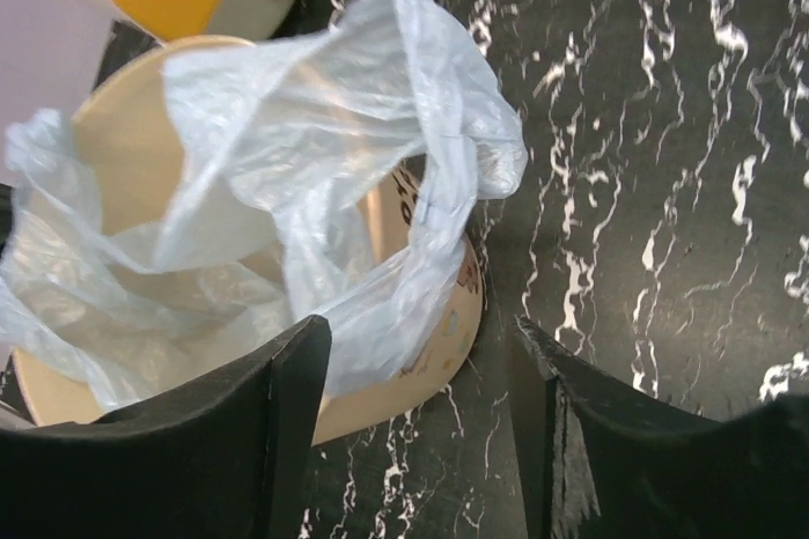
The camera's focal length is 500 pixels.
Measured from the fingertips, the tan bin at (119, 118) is 25.4 centimetres away.
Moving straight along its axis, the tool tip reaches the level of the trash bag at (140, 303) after 11.5 centimetres.
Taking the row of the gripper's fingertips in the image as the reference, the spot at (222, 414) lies below it.
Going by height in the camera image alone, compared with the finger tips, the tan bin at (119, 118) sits higher.
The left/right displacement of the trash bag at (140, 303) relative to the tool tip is 19.0 centimetres to the left.
